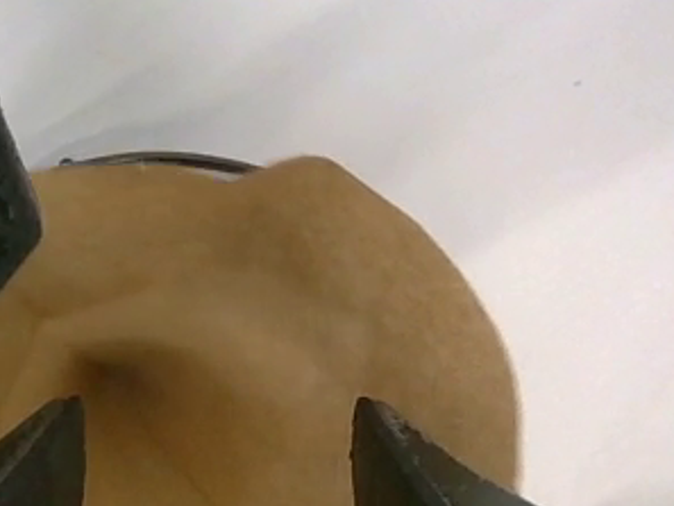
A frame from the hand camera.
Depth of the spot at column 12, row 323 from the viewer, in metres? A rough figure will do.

0.14 m.

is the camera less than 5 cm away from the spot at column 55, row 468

No.

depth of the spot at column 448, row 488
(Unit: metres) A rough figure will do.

0.10 m.

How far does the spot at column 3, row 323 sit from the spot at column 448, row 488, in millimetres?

78 mm.

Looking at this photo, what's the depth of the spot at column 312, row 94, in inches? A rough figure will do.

12 in.

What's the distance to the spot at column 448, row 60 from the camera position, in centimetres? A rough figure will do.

33 cm.

